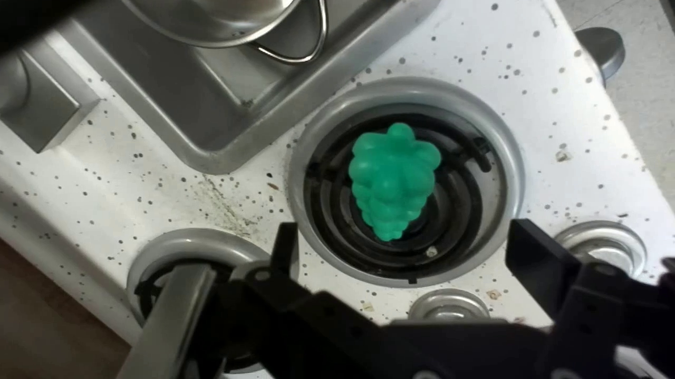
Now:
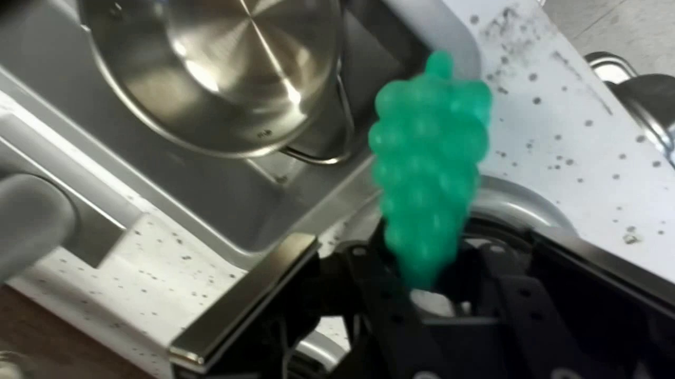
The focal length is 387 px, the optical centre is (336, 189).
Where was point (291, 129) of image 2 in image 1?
[266, 21]
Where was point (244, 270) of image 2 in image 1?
[197, 172]
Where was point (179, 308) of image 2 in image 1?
[120, 216]
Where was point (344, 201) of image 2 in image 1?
[309, 98]
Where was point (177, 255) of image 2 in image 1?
[129, 152]
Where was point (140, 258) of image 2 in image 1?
[88, 154]
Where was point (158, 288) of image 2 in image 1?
[102, 191]
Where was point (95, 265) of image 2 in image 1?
[37, 150]
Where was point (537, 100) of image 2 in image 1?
[494, 6]
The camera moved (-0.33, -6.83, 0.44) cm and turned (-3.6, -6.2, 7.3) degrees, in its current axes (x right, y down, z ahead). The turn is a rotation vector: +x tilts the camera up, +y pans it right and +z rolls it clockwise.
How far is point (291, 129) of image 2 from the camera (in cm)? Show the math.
In image 1: (266, 21)
Lens distortion: small
Corrected for the turn = (266, 21) rotated by (3.6, 6.2, -7.3) degrees = (285, 2)
Parallax in y = 2 - 129 = -127 px
Pixels from centre = 2 - 189 = -187 px
Depth = (focal length × move down - pixels from centre × move ahead) / parallax = (387 × (-6.83) - (-187) × 0.44) / (-127) = (-2643.21 - (-82.28)) / (-127) = -2560.93 / (-127) = 20.2 cm
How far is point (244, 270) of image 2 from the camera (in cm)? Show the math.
In image 1: (197, 172)
Lens distortion: small
Corrected for the turn = (197, 172) rotated by (3.6, 6.2, -7.3) degrees = (240, 163)
Parallax in y = 163 - 270 = -107 px
Pixels from centre = 163 - 189 = -26 px
Depth = (focal length × move down - pixels from centre × move ahead) / parallax = (387 × (-6.83) - (-26) × 0.44) / (-107) = (-2643.21 - (-11.44)) / (-107) = -2631.77 / (-107) = 24.6 cm
